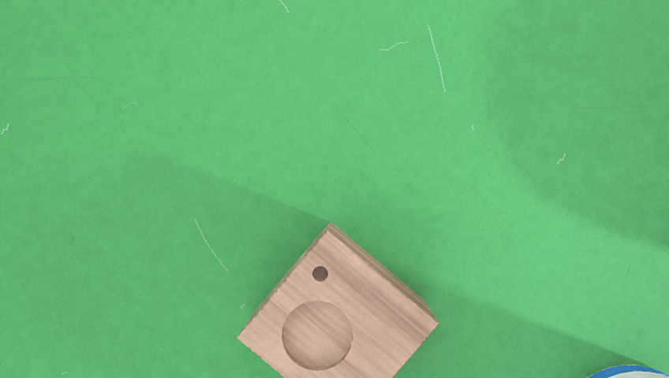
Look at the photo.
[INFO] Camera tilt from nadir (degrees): 2°
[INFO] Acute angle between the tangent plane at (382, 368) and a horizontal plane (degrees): 0°
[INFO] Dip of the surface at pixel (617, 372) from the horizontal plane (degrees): 90°
